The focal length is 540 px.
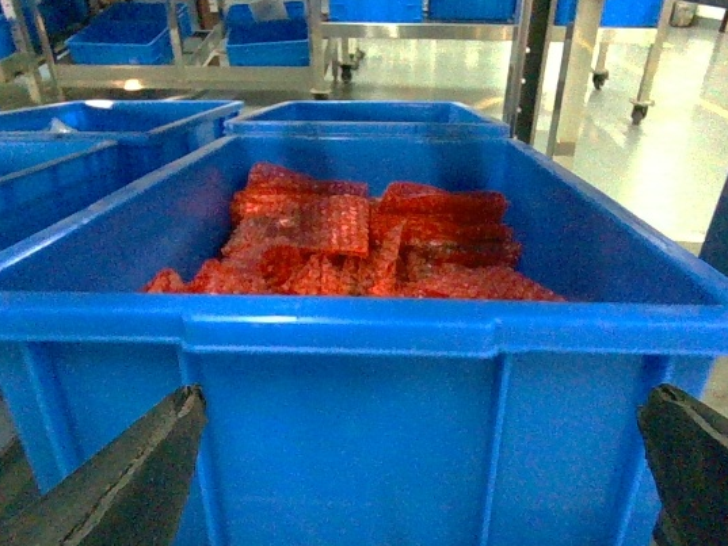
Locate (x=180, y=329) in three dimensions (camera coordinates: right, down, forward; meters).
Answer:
(-0.072, 0.022, 0.214)

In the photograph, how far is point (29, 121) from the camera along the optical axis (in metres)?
0.95

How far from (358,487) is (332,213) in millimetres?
350

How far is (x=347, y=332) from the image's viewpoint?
0.21 metres

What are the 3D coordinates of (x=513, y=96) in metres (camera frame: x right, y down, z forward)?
(0.249, -0.295, 0.909)

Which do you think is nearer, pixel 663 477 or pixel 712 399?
pixel 663 477

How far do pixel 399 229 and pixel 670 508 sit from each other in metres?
0.44

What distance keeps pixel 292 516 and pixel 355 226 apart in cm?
31.8

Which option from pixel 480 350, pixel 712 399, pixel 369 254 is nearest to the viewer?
pixel 480 350

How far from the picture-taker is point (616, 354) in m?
0.22

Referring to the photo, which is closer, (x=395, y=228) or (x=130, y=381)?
(x=130, y=381)

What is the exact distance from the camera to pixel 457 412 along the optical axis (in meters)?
0.23

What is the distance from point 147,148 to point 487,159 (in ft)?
1.40

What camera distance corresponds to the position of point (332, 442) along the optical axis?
0.24 meters

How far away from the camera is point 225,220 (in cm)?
58.9

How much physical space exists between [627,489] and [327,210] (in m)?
0.40

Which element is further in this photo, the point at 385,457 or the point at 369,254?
the point at 369,254

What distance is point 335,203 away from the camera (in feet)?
1.92

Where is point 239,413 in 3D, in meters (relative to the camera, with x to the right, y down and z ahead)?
(-0.055, 0.062, 0.239)

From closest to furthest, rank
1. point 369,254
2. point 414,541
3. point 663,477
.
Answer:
point 663,477
point 414,541
point 369,254

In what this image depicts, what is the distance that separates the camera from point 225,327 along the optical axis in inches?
8.24

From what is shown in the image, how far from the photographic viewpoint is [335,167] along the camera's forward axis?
67.1cm

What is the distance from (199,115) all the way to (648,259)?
0.74 metres
